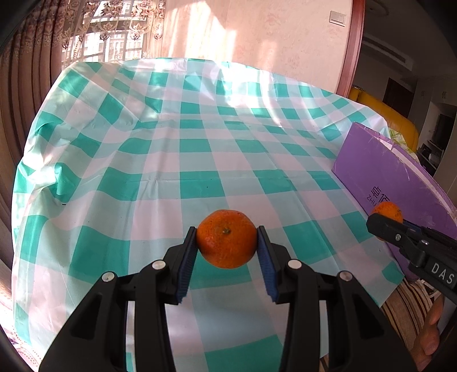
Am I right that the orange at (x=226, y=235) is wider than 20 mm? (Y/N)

Y

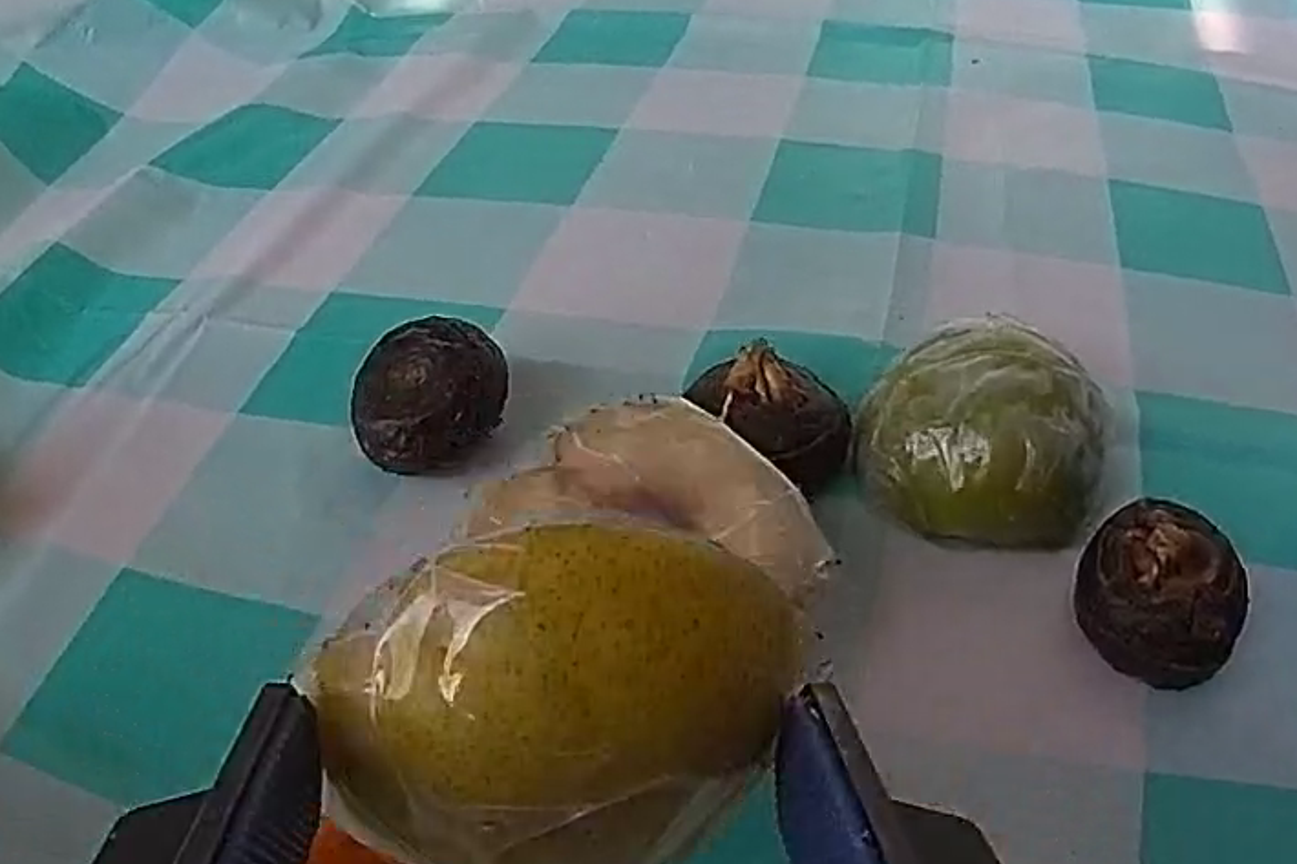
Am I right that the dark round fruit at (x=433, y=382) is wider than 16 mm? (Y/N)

Y

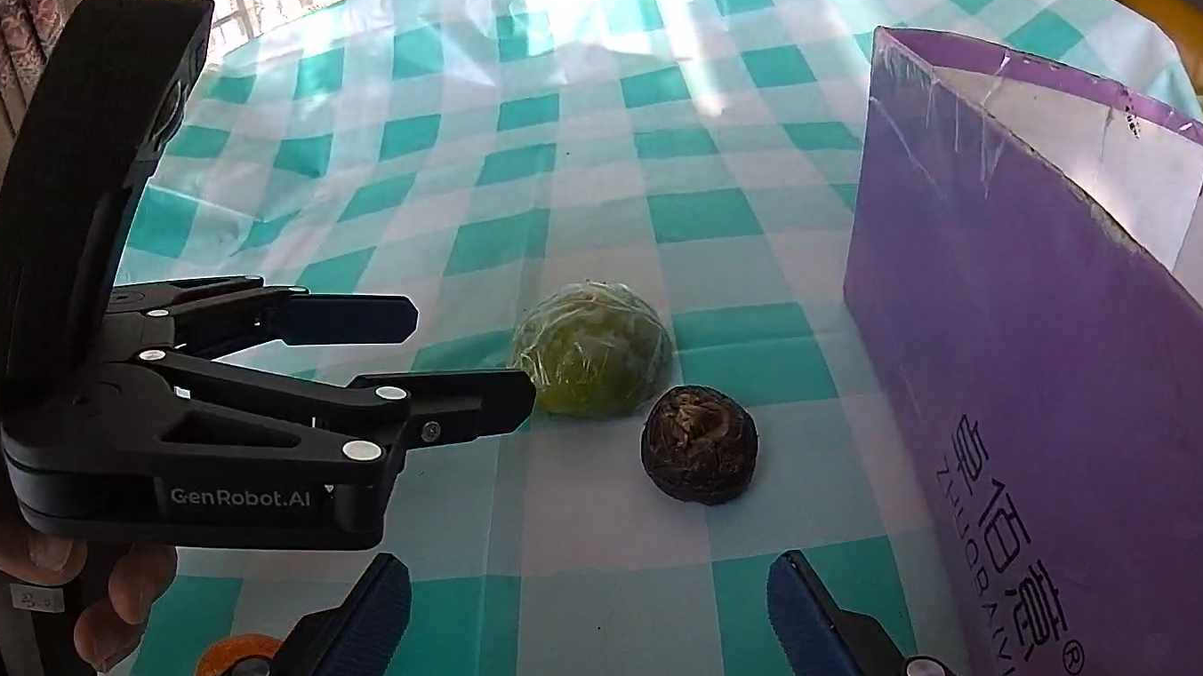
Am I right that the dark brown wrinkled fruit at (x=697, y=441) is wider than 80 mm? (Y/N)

N

